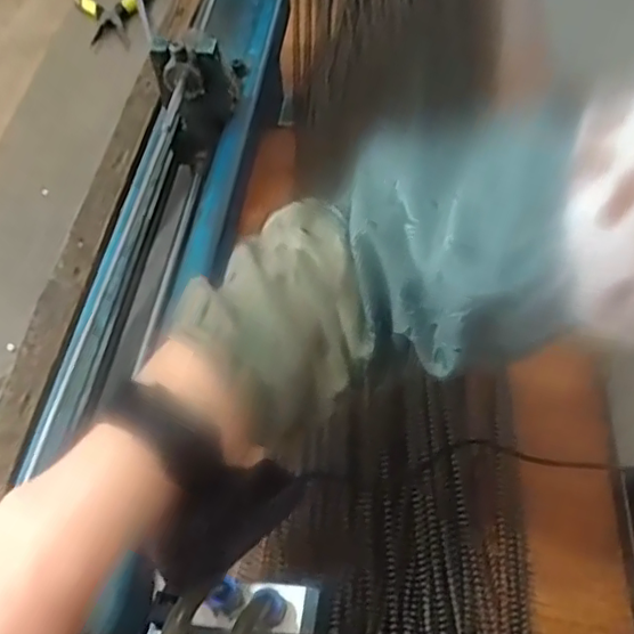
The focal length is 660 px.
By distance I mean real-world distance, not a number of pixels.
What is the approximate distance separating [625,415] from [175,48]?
0.471 metres

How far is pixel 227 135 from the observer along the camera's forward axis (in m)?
0.564

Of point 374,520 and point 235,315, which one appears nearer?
point 235,315

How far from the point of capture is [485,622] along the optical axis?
0.391 m

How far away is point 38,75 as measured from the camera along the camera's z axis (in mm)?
743

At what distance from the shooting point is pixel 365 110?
78.6 cm

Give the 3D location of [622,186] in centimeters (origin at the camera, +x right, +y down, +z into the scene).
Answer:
(10.8, -4.6, 23.1)

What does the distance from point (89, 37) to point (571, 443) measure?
0.701 meters

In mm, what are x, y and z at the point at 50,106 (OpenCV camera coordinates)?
(-276, -217, 717)

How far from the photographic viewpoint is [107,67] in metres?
0.769

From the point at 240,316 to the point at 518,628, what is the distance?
0.879ft

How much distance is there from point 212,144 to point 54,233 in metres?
0.185

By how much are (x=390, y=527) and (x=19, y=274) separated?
406mm

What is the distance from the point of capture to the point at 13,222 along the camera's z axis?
65.5cm

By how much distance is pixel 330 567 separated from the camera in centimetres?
39.2

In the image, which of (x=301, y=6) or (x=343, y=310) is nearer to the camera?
(x=343, y=310)

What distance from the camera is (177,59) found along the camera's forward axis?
0.521 metres

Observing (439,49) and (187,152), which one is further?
(439,49)

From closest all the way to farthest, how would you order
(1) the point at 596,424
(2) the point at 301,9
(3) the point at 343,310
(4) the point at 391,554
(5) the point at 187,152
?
(3) the point at 343,310, (4) the point at 391,554, (1) the point at 596,424, (5) the point at 187,152, (2) the point at 301,9

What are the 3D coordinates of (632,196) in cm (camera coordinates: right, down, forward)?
(11.2, -4.3, 23.1)

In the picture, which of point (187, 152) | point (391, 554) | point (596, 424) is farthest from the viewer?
point (187, 152)

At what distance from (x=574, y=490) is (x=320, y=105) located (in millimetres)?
515

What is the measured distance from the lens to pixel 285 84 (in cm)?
76.2
